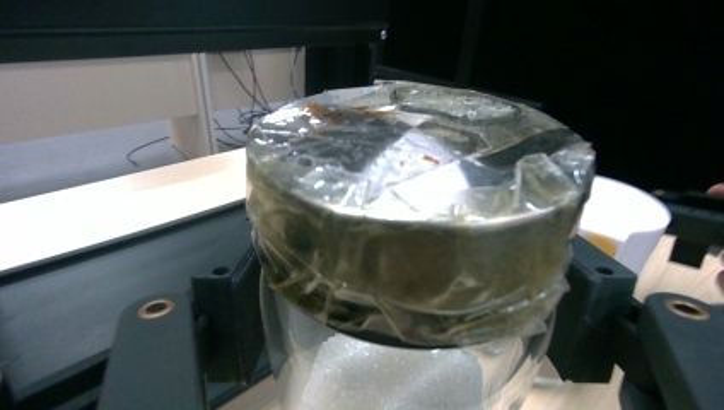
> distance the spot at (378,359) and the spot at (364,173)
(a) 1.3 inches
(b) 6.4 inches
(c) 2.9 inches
a
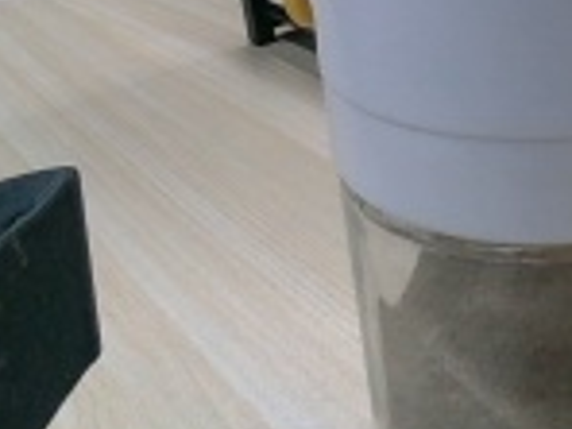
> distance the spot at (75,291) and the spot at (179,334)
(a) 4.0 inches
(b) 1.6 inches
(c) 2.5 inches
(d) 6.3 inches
d
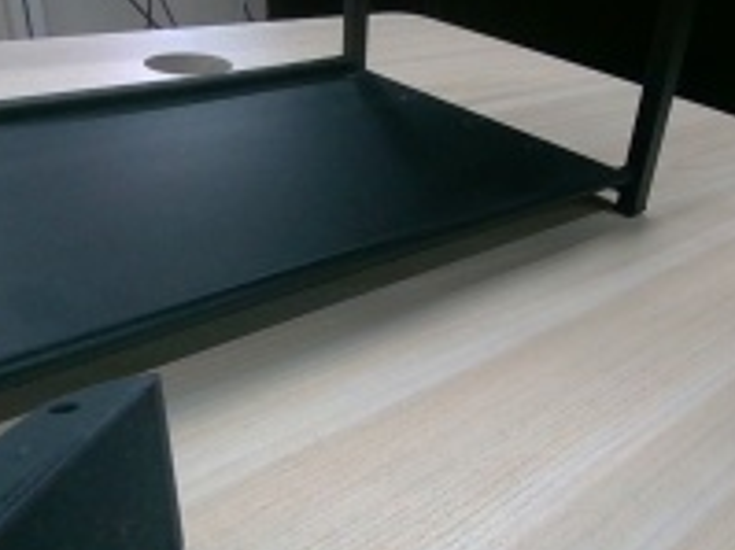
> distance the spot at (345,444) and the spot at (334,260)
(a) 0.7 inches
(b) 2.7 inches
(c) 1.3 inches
b
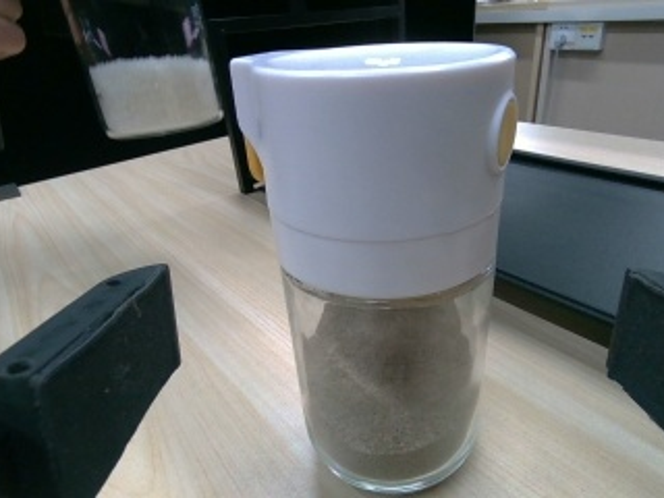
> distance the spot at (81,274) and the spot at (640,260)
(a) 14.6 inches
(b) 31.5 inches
a
